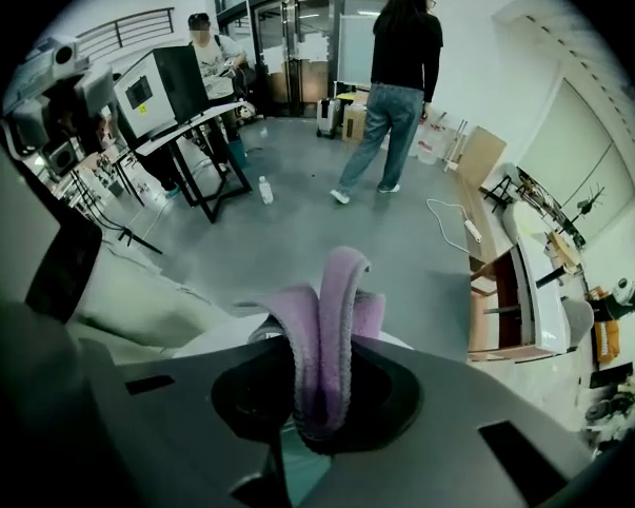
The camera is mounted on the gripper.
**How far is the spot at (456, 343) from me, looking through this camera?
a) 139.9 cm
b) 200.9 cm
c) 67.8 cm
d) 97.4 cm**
c)

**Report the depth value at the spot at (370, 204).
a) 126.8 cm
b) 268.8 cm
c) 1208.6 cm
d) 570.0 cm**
a)

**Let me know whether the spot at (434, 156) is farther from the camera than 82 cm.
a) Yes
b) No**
a)

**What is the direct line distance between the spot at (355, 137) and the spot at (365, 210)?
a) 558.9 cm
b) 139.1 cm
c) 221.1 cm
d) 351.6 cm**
b)

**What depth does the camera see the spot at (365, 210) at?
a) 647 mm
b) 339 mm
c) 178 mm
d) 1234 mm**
d)

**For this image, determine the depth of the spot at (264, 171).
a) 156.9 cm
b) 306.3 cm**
a)

